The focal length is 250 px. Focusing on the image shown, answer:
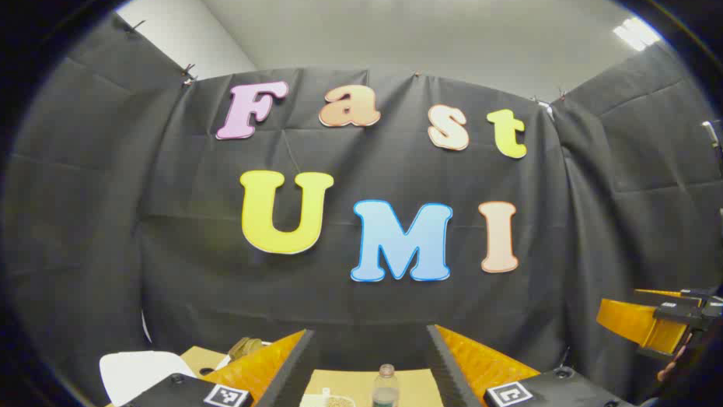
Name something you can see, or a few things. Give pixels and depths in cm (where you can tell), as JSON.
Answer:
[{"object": "white rice cooker", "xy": [137, 375]}, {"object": "small bottle", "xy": [385, 395], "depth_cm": 38.3}]

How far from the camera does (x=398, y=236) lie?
0.851 meters

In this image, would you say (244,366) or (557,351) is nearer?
(244,366)

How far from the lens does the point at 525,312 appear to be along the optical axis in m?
0.675

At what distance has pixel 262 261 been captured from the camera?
32.00 inches

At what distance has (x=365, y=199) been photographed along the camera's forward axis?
34.61 inches

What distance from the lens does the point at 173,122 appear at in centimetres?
86.1

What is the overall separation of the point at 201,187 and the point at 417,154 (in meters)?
0.853

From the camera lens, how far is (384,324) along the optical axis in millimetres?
788

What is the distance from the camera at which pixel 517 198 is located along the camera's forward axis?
0.837 meters

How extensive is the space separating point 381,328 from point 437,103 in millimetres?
1046

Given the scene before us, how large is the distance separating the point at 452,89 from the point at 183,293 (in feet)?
4.966

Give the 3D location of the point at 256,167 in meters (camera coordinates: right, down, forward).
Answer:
(-0.403, -0.162, 0.884)

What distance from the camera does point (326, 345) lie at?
77.2 cm

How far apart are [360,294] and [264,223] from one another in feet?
1.457

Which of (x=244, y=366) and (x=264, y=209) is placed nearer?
(x=244, y=366)

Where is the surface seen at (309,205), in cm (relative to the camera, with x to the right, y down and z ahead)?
(-18.5, 0.4, 86.0)
